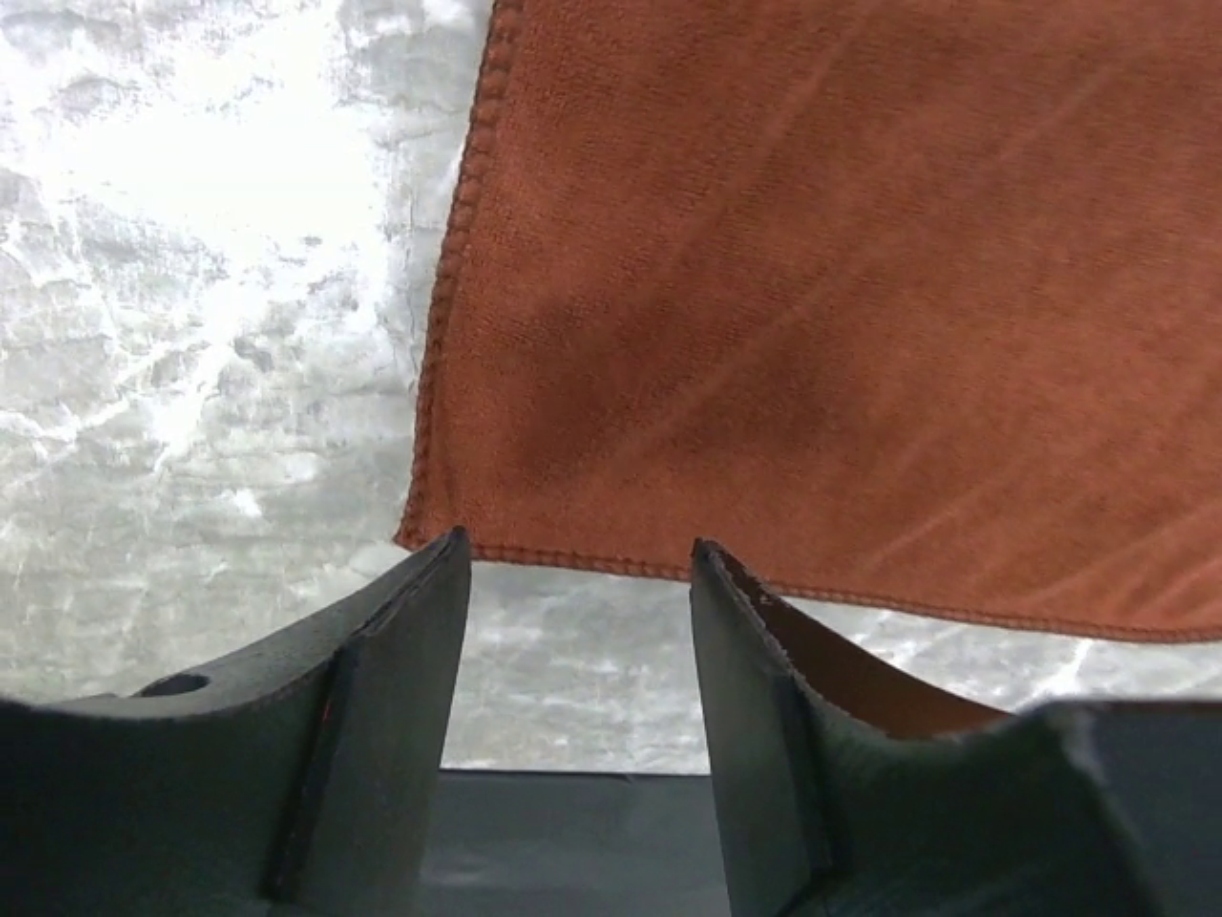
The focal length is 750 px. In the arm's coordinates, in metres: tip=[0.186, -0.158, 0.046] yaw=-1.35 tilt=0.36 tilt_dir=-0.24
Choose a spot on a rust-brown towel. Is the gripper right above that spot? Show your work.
Rust-brown towel: at (837, 287)
Where the gripper would land: (560, 460)
Gap right in the image ≈ 0.060 m
Gap up in the image ≈ 0.041 m
Image right, in the arm's axes = (cos(yaw), sin(yaw)) = (cos(-1.35), sin(-1.35)) = (0.219, -0.976)
Image up, in the arm's axes = (-sin(yaw), cos(yaw)) = (0.976, 0.219)
Move = gap right × image right + gap up × image up = 0.060 × (0.219, -0.976) + 0.041 × (0.976, 0.219) = (0.053, -0.050) m
New position = tip + move = (0.186, -0.158) + (0.053, -0.050) = (0.239, -0.208) m
Length of the move = √(0.053² + (-0.050)²) = 0.073 m
Lined up (within 0.02 m)? 0.073 ≥ 0.02, so no
